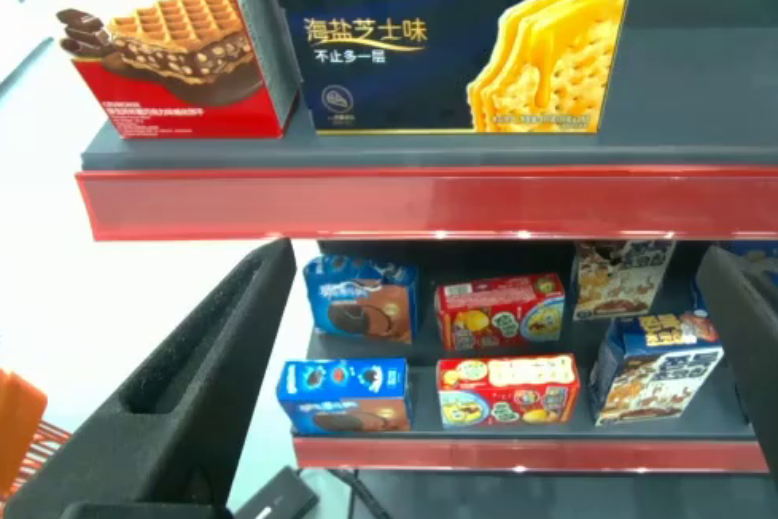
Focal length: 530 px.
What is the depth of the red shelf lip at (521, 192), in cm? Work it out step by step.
Physical span ≈ 3.9 cm
Edges: (521, 167), (521, 238)
Span in pixels = 238 − 167 = 71 px
Distance = focal length × physical span ÷ span in pixels = 530 × 3.9 ÷ 71 = 29.1 cm
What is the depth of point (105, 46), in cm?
25.4
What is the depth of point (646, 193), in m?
0.281
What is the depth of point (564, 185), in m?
0.279
